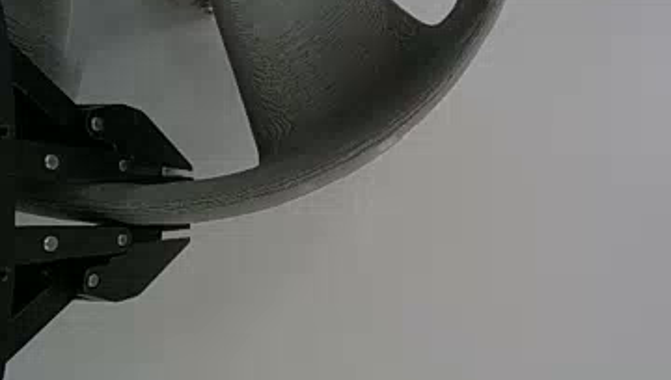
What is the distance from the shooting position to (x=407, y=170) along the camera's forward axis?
0.24 metres

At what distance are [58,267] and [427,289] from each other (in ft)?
0.59

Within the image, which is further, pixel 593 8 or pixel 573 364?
pixel 593 8

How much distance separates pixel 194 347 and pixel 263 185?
134 mm

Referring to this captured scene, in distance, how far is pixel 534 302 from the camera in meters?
0.24

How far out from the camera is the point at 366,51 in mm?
160

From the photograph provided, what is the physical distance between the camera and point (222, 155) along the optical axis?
0.23m

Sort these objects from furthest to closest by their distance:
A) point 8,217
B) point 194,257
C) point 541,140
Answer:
point 541,140 → point 194,257 → point 8,217

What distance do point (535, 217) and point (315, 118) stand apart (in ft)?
0.55

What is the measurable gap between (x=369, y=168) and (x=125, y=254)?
0.481 ft

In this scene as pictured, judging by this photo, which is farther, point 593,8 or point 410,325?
point 593,8

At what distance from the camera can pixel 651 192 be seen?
0.838 ft

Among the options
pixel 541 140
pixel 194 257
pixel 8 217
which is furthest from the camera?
pixel 541 140

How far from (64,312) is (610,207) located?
1.067 ft

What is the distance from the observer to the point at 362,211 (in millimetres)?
234

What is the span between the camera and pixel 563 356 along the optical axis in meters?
0.24

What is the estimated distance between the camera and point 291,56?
15.5 centimetres

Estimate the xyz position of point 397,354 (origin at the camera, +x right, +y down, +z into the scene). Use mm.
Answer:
(36, 95, 226)

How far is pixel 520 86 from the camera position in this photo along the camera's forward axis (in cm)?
25.4

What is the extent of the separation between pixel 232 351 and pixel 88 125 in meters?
0.15

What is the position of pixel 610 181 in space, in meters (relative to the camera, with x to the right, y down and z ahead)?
(0.179, -0.006, 0.253)

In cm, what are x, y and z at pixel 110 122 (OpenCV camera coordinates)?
(-6.5, -2.0, 11.9)
